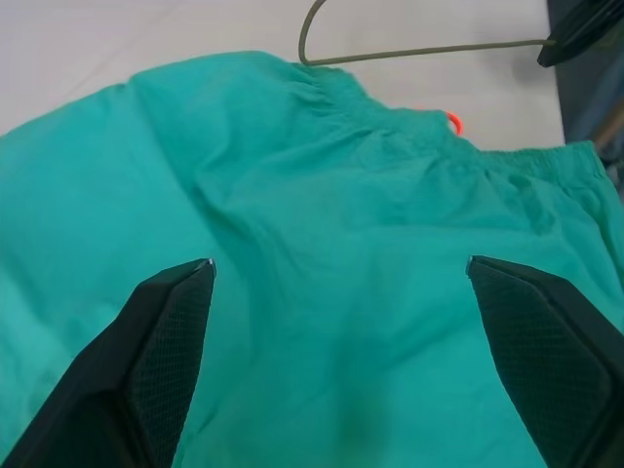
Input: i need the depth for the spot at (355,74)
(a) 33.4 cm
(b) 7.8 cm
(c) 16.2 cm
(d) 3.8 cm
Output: (a)
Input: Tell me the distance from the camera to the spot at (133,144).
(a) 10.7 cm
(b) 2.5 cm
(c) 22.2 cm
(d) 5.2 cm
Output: (c)
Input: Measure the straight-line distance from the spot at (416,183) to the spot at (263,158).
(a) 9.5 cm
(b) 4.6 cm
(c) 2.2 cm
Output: (a)
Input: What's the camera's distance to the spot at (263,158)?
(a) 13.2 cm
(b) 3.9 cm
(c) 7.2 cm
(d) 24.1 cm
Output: (d)
